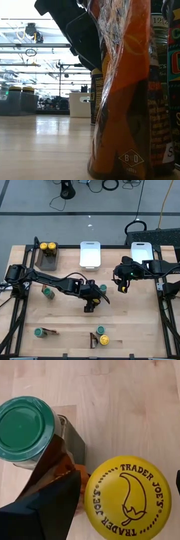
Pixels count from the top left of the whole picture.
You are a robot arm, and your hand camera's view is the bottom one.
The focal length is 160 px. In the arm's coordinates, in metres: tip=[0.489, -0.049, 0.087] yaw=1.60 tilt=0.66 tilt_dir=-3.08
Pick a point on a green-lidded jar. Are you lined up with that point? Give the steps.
Green-lidded jar: pixel (22, 427)
Where the gripper would land, going straight down: (128, 480)
Error right in the picture ≈ -0.066 m
Error up in the picture ≈ 0.030 m
Picture right, in the arm's axes = (cos(yaw), sin(yaw)) = (cos(1.60), sin(1.60)) = (-0.029, 1.000)
Picture up, in the arm's axes = (-sin(yaw), cos(yaw)) = (-1.000, -0.029)
Move = error right * picture right + error up * picture up = -0.066 * (-0.029, 1.000) + 0.030 * (-1.000, -0.029) = (-0.028, -0.067) m
Target = tip + move = (0.489, -0.049) + (-0.028, -0.067) = (0.461, -0.116) m
Length of the move = sqrt((-0.028)^2 + (-0.067)^2) = 0.073 m
Lined up (within 0.02 m)? 0.073 >= 0.02, so no
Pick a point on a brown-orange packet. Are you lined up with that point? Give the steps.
Brown-orange packet: pixel (54, 468)
Where the gripper would land, going straight down: (128, 480)
Error right in the picture ≈ -0.046 m
Error up in the picture ≈ 0.006 m
Picture right, in the arm's axes = (cos(yaw), sin(yaw)) = (cos(1.60), sin(1.60)) = (-0.029, 1.000)
Picture up, in the arm's axes = (-sin(yaw), cos(yaw)) = (-1.000, -0.029)
Move = error right * picture right + error up * picture up = -0.046 * (-0.029, 1.000) + 0.006 * (-1.000, -0.029) = (-0.005, -0.046) m
Target = tip + move = (0.489, -0.049) + (-0.005, -0.046) = (0.484, -0.095) m
Length of the move = sqrt((-0.005)^2 + (-0.046)^2) = 0.046 m
Lined up (within 0.02 m)? 0.046 >= 0.02, so no
